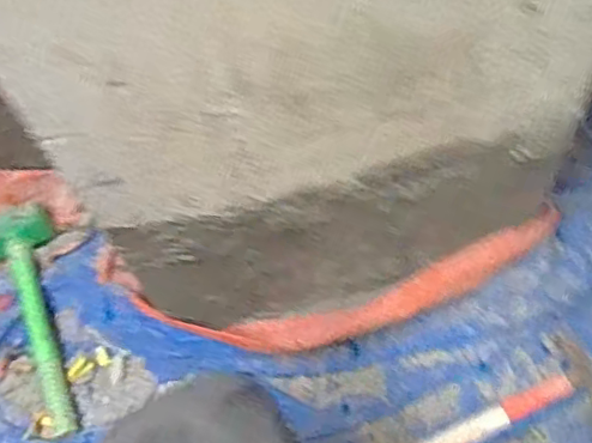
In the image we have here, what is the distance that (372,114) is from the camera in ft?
2.021

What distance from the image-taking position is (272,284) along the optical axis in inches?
33.66

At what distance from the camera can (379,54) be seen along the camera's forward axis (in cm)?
56.1

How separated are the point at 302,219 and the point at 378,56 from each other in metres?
0.225

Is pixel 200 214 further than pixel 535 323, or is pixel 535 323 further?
pixel 535 323

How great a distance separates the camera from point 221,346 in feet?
2.829

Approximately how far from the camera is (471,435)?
2.697ft

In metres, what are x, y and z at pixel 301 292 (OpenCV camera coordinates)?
(0.007, 0.092, 0.863)

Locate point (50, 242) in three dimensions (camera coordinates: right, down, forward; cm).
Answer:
(-36.7, 3.2, 102.6)

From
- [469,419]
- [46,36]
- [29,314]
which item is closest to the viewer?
[46,36]

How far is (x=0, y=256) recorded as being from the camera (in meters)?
1.015

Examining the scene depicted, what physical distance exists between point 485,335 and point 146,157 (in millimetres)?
523

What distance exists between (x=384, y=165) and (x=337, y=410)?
0.361 meters

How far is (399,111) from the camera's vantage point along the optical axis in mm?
623

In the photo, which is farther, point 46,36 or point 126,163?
point 126,163

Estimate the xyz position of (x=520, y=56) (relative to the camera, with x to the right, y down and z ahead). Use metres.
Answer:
(0.199, -0.146, 0.588)

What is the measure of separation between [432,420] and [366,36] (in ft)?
1.768

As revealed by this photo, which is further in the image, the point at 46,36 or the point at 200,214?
the point at 200,214

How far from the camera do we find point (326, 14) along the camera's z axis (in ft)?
1.690

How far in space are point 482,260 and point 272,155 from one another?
373 mm

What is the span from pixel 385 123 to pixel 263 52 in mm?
159

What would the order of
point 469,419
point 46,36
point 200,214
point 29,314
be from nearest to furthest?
point 46,36 → point 200,214 → point 469,419 → point 29,314

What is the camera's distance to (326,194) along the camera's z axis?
0.700 m
